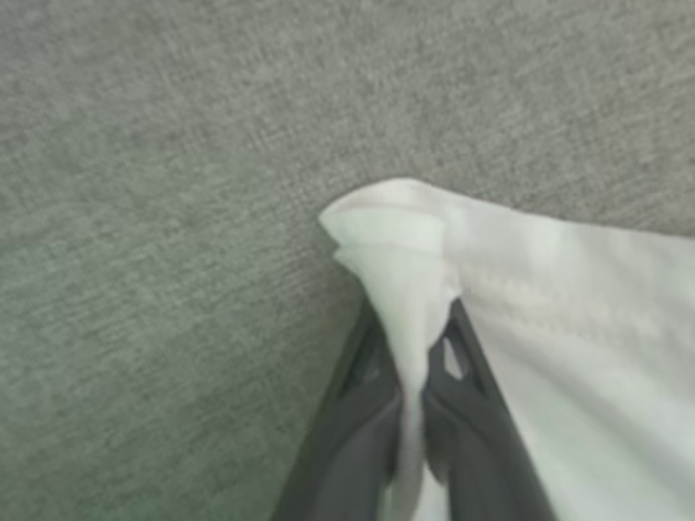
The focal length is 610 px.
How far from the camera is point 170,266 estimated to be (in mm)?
86

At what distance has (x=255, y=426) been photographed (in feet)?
0.293

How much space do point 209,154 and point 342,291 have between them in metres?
0.027

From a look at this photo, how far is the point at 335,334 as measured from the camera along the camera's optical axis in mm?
89

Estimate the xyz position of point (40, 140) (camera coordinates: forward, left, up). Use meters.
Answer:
(0.083, 0.041, 0.016)

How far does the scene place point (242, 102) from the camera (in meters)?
0.084

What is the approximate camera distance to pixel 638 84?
87mm

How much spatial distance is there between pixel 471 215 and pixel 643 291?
31 millimetres

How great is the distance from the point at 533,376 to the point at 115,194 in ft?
0.222

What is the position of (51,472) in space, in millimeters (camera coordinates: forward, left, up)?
(88, 42, -30)

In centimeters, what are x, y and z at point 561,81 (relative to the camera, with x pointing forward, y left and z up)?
(8.6, -3.1, 2.6)

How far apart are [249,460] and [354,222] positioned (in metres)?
0.039

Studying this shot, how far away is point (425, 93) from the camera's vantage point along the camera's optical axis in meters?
0.085

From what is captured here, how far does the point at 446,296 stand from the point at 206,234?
35 mm

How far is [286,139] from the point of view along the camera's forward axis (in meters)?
0.085

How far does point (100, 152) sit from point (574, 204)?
6.8 centimetres

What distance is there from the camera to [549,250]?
0.296 ft

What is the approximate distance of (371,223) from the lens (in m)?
0.086
